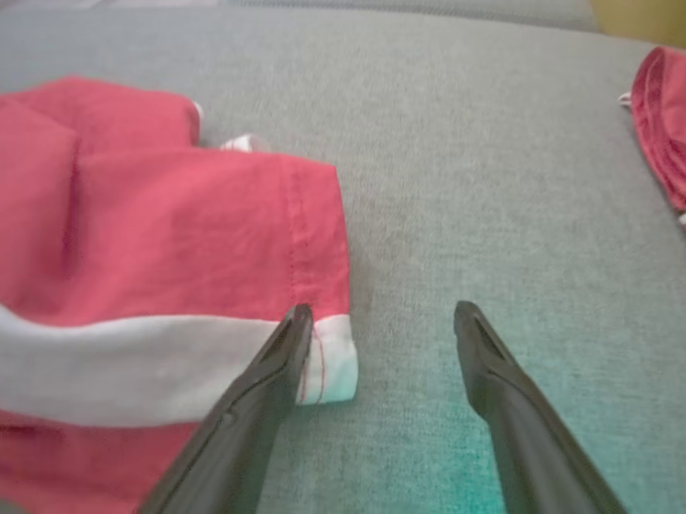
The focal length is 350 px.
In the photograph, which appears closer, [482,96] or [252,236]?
[252,236]

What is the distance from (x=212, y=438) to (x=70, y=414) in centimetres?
5.1

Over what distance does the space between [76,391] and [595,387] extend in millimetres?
151

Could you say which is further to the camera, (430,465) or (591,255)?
(591,255)

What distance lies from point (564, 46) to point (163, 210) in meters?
0.320

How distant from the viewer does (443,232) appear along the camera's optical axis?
0.142m

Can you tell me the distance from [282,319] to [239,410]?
0.126 feet

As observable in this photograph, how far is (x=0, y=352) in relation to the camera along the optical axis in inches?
3.30

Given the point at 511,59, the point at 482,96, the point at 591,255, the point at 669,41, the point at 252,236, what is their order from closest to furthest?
1. the point at 252,236
2. the point at 591,255
3. the point at 482,96
4. the point at 511,59
5. the point at 669,41

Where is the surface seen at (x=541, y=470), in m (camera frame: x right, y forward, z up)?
(0.034, 0.054, -0.037)

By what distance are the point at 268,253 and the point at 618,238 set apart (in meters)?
0.142

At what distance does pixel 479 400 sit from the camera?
7.9 cm

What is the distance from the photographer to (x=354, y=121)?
187mm

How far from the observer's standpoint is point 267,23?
0.283 m

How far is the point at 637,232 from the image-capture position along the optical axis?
140 mm

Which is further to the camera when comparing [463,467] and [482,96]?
[482,96]

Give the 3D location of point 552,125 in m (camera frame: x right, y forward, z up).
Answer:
(0.114, 0.187, 0.072)

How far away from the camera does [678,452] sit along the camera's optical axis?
0.305 feet

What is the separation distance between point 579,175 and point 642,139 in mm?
49

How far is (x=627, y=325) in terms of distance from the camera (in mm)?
116

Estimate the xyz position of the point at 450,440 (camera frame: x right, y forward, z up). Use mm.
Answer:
(33, 101, -56)

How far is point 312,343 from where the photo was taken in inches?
4.20

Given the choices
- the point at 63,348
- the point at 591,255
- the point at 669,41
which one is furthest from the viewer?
the point at 669,41
